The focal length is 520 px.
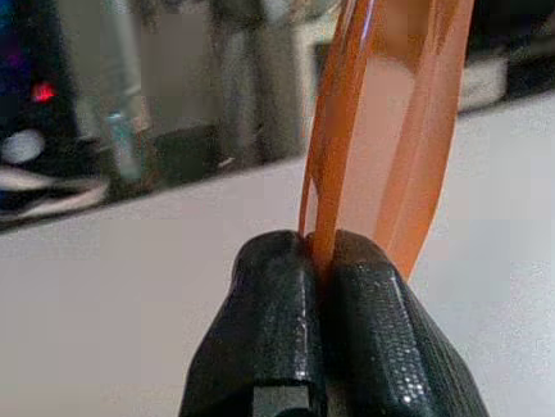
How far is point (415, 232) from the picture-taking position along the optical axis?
17.8 cm

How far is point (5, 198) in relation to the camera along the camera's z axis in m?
0.730

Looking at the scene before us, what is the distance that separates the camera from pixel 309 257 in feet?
0.270

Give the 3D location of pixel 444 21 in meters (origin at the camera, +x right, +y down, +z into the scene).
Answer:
(0.049, -0.055, 0.153)

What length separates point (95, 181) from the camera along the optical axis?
76.3 cm

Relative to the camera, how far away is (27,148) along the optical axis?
2.755 feet

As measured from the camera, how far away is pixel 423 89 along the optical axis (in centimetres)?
16.0

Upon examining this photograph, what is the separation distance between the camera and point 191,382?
0.067 meters

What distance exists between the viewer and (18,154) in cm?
82.8

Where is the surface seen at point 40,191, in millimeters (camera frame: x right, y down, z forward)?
(-341, -24, 744)

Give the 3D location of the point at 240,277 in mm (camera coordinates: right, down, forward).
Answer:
(-6, 10, 78)

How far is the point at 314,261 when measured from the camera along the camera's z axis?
8.4 cm
